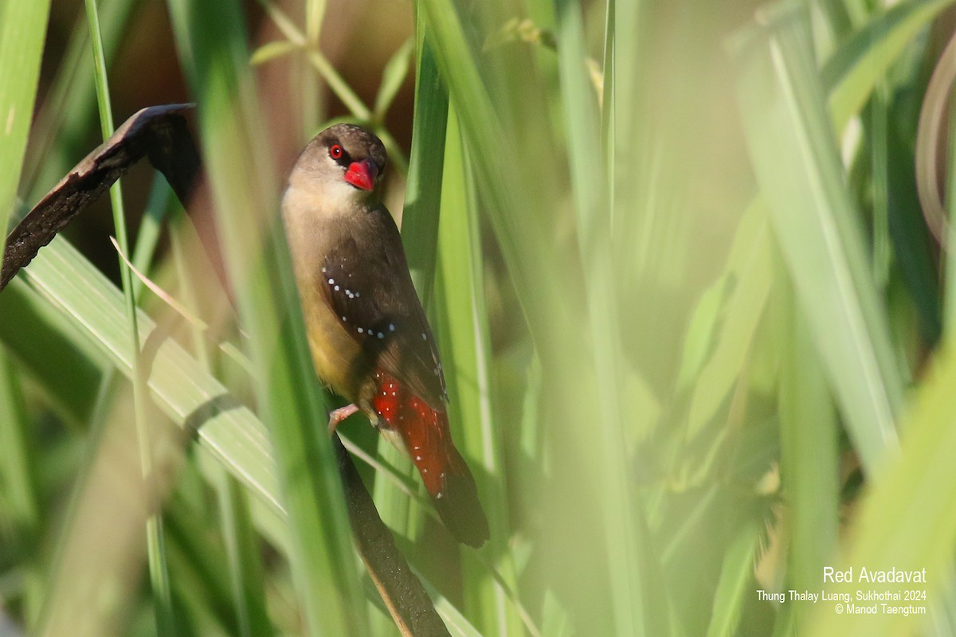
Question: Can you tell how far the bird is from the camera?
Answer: around 0.253 m

